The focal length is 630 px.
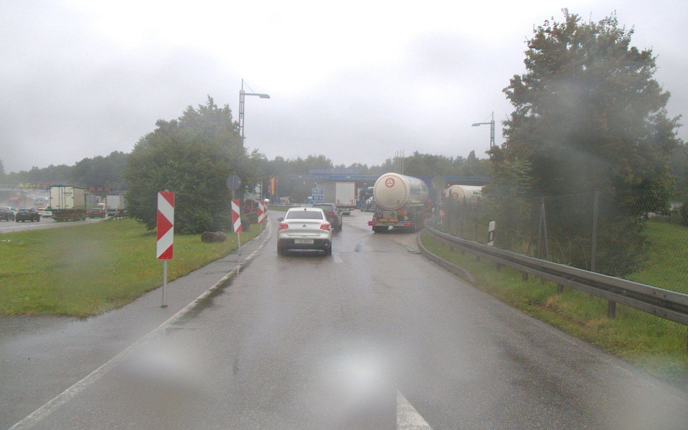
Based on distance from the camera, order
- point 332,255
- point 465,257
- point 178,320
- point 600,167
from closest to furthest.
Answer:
point 178,320 < point 465,257 < point 332,255 < point 600,167

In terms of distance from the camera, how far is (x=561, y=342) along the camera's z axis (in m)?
7.62

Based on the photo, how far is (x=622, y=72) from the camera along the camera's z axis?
2360 cm

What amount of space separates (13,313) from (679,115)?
2365 centimetres

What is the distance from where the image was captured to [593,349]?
7359 millimetres

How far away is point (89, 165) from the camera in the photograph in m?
9.30

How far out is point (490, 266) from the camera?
15242 millimetres

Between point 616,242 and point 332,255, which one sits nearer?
point 332,255

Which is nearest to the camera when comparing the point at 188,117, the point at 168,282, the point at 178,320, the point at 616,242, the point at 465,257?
the point at 178,320

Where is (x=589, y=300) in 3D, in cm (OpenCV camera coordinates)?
(396, 131, 1004)

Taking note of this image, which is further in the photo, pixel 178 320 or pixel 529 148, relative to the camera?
pixel 529 148

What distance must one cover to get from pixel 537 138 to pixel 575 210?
313 cm

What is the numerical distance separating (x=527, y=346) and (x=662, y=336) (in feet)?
5.79

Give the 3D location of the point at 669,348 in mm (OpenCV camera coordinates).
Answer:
(3704, 1451, 7083)

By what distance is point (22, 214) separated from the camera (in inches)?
2688

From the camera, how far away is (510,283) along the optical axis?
12.8m

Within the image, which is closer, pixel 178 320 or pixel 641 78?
pixel 178 320

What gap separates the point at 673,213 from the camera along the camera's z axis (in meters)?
24.3

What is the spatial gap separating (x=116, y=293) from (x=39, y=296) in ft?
4.12

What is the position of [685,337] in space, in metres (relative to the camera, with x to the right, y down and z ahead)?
(4.08, 1.40, 7.43)

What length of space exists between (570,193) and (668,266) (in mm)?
46101

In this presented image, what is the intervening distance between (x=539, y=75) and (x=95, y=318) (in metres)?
22.1

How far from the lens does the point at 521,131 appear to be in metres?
24.1
